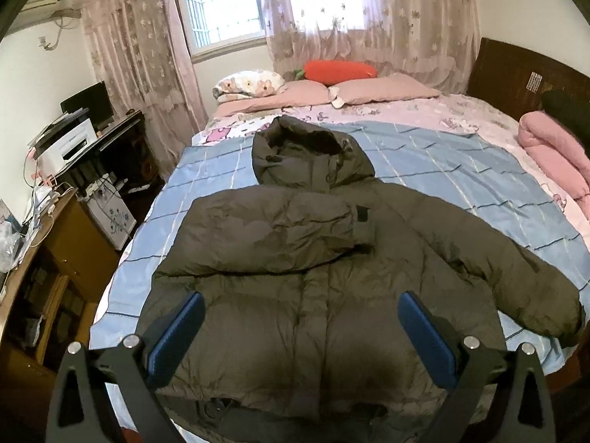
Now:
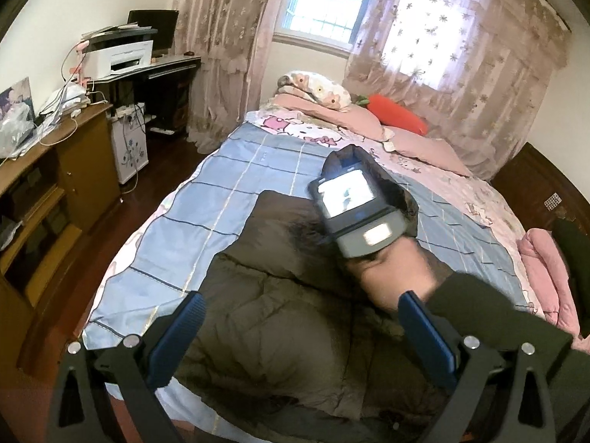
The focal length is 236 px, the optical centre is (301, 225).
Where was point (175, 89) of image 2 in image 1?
[132, 148]
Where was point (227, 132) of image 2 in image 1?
hidden
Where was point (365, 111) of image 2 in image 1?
[304, 82]
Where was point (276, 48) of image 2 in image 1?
[201, 68]
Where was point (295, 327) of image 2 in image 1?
[224, 321]
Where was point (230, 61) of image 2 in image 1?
[165, 99]
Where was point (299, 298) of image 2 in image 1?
[231, 291]
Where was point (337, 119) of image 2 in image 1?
[278, 102]
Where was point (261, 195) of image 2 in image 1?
[192, 205]
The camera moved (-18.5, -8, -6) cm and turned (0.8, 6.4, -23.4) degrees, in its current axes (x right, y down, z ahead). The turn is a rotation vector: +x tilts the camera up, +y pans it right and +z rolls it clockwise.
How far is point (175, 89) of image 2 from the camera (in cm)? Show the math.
Same point in image 1: (132, 148)
Lens distortion: too large to triangulate
Depth by eye ~ 129.7 cm
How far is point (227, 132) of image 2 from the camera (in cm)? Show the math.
Same point in image 1: hidden, so can't triangulate
Depth by eye ~ 164.8 cm
